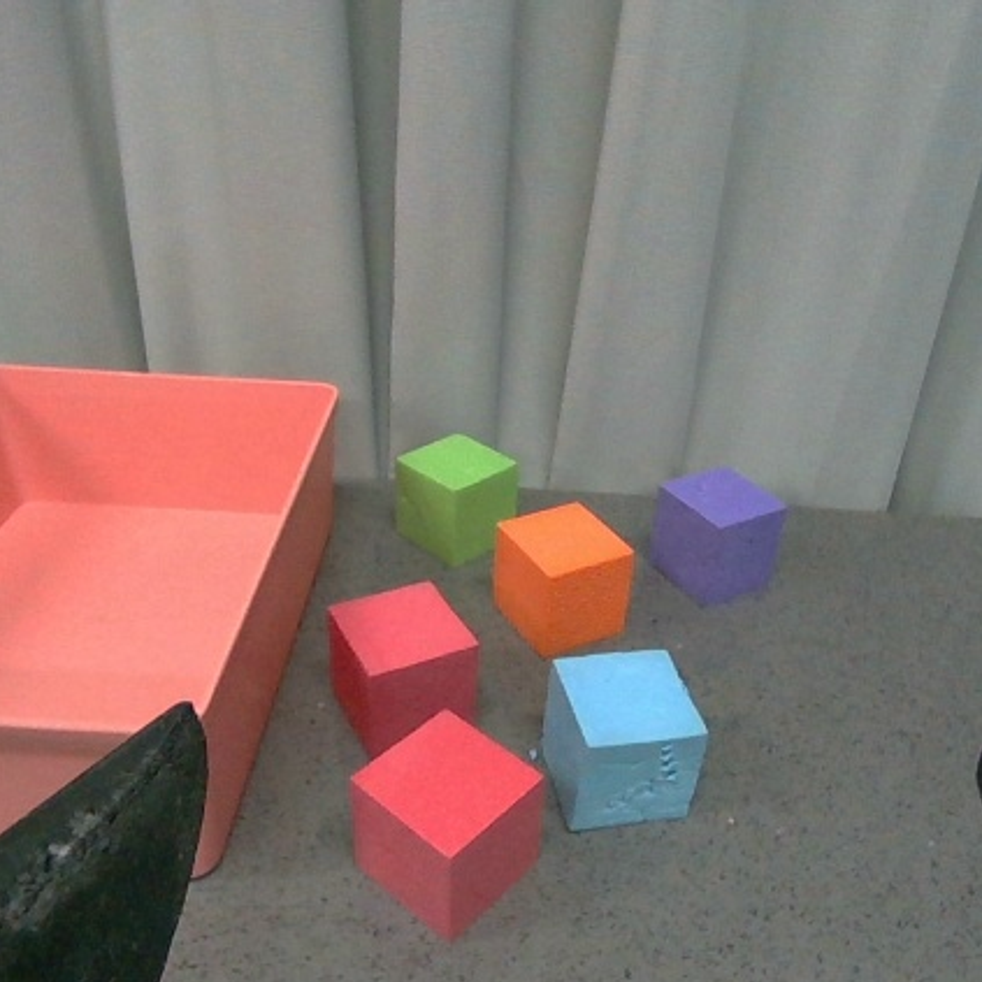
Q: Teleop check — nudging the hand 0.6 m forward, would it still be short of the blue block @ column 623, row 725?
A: No
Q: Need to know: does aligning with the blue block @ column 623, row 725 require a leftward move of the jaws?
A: No
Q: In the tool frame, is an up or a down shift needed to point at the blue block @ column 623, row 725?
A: Down
